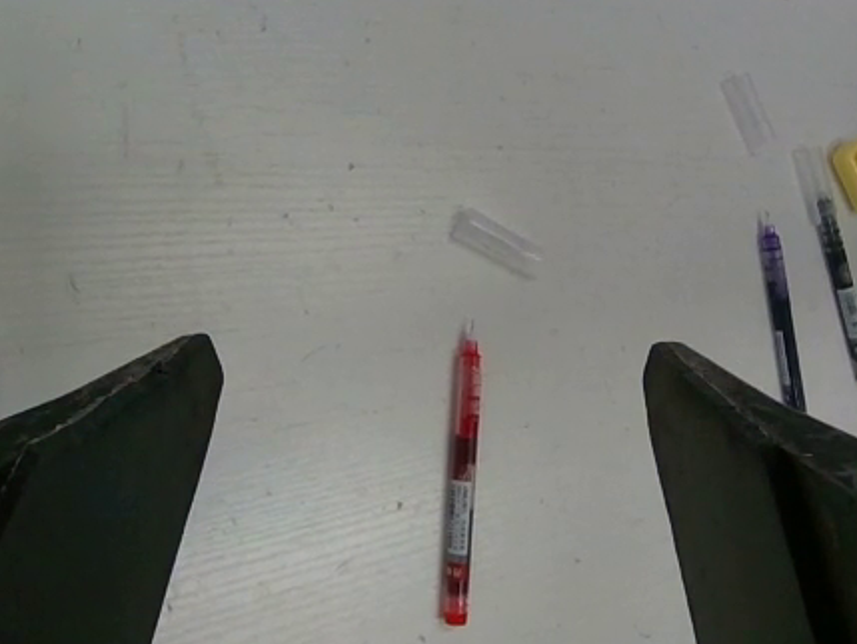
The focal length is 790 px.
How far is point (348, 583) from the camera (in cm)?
30.5
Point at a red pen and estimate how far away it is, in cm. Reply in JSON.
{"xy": [468, 353], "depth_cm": 33.1}
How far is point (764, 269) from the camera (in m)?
0.43
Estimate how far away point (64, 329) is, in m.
0.26
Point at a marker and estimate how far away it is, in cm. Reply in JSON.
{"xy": [772, 247], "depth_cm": 42.4}
